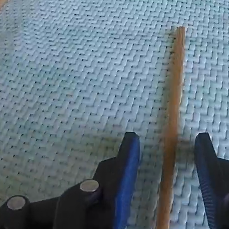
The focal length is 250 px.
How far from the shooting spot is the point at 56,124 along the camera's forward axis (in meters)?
0.147

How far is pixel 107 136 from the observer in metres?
0.139

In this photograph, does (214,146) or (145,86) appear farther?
(145,86)

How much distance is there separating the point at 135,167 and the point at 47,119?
68 mm

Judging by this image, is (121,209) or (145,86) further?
(145,86)

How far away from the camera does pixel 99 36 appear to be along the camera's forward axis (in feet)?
0.583

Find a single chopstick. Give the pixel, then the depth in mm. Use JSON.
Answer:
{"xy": [174, 93], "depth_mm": 144}

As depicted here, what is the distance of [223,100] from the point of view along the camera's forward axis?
136mm

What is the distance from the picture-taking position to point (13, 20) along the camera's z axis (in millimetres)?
203

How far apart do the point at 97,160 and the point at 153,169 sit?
3.0 cm

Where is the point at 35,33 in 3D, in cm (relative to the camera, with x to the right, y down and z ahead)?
(-6.8, -6.3, 18.9)

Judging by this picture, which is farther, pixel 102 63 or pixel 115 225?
pixel 102 63

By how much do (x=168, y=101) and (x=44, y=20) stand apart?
13.1 centimetres

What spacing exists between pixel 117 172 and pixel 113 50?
0.100 metres

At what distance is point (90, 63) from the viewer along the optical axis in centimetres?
16.5

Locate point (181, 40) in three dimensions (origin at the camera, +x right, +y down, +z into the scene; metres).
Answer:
(0.046, -0.052, 0.162)

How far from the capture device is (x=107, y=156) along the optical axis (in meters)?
0.133

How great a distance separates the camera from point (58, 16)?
0.649 ft
